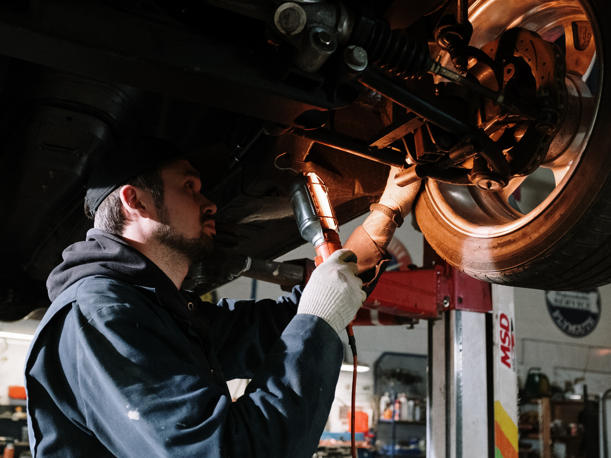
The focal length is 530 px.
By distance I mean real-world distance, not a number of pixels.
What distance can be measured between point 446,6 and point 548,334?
25.3 feet

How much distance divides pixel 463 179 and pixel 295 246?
1175mm

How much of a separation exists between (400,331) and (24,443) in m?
4.54

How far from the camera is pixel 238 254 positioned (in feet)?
6.78

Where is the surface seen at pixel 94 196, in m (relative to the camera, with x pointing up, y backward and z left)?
(0.08, -1.24, 0.49)

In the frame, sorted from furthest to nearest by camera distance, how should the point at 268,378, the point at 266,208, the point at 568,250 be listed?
the point at 266,208 > the point at 568,250 > the point at 268,378

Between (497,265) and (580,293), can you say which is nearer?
(497,265)

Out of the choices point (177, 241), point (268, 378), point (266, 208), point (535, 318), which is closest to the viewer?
point (268, 378)

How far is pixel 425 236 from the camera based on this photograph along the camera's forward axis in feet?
4.67

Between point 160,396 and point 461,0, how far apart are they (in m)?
0.92

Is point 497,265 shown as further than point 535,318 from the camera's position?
No

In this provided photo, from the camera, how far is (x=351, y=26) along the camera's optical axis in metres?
0.81

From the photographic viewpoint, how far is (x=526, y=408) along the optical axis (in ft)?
22.1

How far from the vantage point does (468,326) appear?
6.93ft

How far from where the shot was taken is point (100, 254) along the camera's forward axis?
3.37 feet

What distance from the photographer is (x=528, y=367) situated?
7477mm

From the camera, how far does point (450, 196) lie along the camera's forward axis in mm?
1343

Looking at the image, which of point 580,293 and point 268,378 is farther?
point 580,293

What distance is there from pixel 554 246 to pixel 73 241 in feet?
6.53

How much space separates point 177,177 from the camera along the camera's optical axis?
1.28 metres

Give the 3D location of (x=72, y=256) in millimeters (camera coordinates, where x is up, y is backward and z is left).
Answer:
(-55, -1050, 463)

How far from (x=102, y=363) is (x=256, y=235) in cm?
140

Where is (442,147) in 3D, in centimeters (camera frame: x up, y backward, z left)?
(17, -110, -28)
